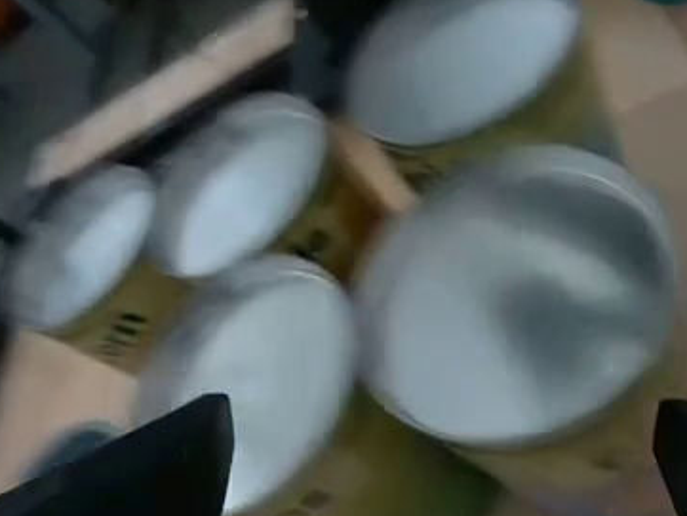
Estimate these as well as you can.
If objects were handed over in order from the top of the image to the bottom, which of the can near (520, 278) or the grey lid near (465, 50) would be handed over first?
the grey lid

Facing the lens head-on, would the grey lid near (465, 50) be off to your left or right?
left

